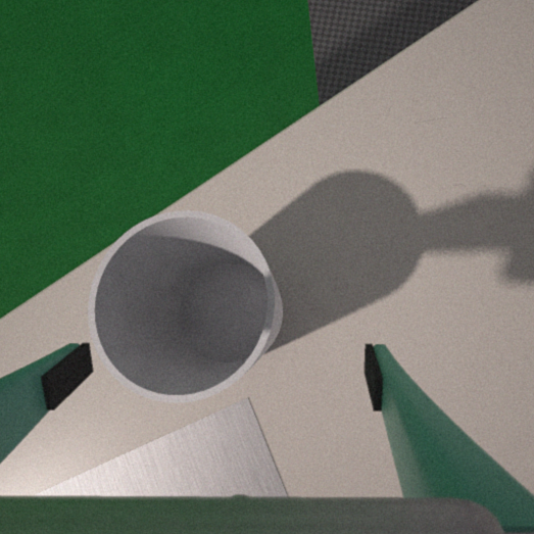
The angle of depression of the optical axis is 76°.
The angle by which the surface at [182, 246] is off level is 84°.
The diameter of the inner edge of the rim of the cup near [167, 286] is 0.06 m.
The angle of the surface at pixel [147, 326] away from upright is 6°.
